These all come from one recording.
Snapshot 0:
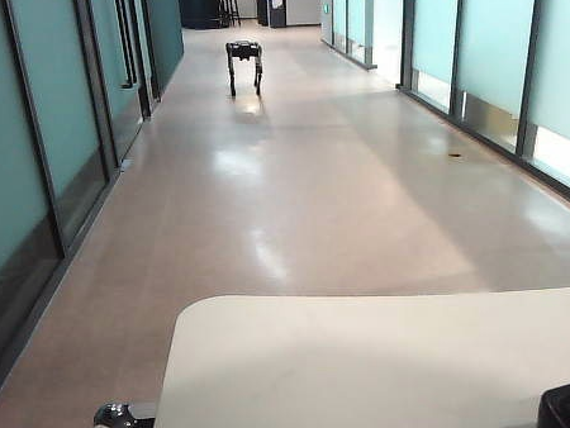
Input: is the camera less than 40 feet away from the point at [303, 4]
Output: yes
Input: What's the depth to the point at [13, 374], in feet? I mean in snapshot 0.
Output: 5.6
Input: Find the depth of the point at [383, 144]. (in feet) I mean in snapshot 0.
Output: 12.7
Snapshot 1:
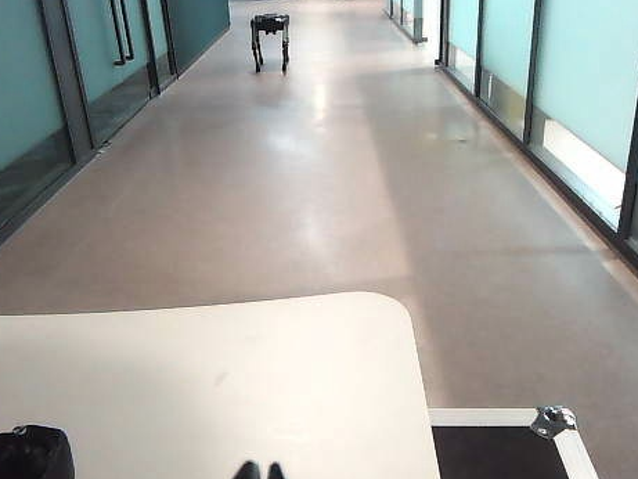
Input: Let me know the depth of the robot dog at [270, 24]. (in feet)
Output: 19.0
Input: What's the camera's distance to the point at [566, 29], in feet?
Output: 8.6
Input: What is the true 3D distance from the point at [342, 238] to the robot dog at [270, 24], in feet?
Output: 12.9
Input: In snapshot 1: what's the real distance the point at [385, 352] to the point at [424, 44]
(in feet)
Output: 19.1
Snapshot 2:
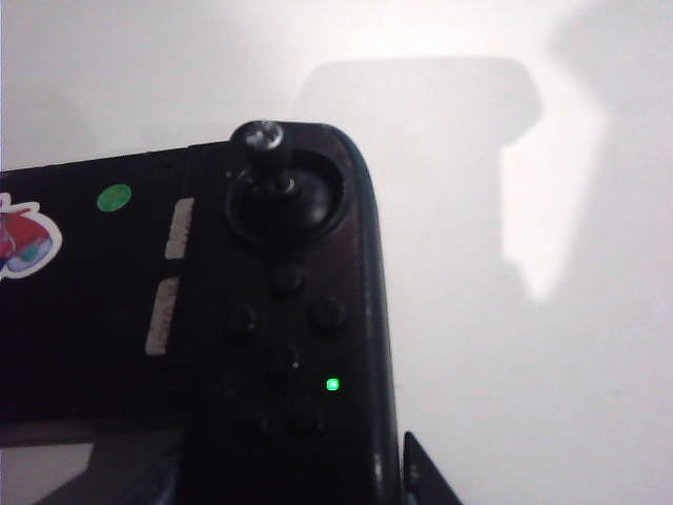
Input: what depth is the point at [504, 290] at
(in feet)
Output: 0.5
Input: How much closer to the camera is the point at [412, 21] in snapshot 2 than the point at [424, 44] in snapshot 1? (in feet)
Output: 18.9
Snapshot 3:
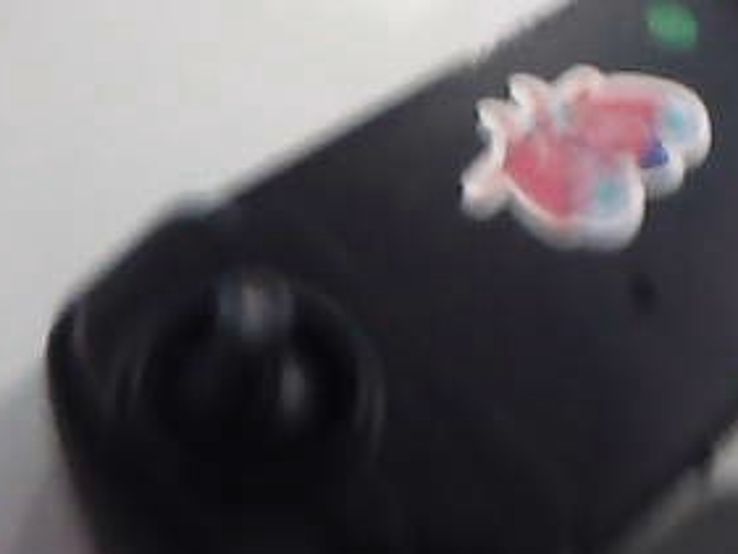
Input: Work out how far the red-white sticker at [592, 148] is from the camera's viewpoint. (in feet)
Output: 0.7
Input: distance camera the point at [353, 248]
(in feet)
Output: 0.6
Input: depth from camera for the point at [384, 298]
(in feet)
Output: 0.6
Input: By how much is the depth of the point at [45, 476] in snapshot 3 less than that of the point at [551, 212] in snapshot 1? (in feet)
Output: 7.7
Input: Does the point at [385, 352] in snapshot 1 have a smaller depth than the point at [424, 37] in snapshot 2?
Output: no
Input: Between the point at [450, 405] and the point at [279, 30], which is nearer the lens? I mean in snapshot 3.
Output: point at [450, 405]
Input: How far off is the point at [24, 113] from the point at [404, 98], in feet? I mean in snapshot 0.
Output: 12.5
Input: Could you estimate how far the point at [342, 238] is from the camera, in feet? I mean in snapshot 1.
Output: 8.0
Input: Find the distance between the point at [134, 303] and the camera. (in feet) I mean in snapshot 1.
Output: 6.7
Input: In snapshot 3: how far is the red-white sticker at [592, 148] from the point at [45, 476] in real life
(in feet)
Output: 0.3
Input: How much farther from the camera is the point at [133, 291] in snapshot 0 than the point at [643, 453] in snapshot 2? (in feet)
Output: 6.7
